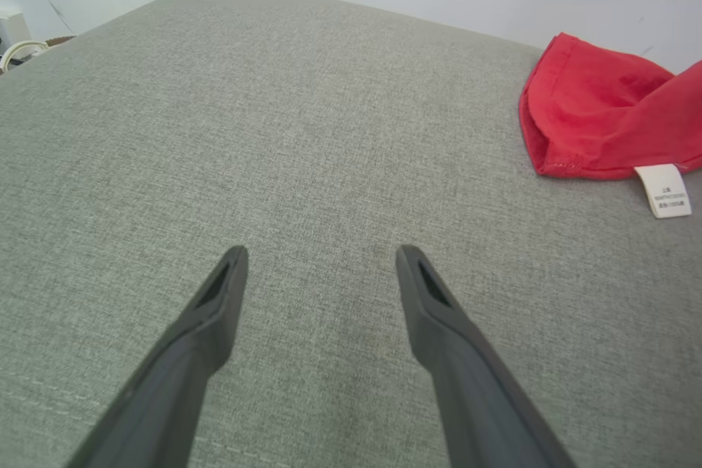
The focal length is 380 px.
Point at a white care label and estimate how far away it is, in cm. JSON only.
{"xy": [662, 176], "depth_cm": 20.4}
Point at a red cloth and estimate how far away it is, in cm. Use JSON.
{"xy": [618, 115], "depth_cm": 22.9}
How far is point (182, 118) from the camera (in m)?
0.219
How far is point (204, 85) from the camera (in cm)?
24.3
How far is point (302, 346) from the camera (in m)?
0.149
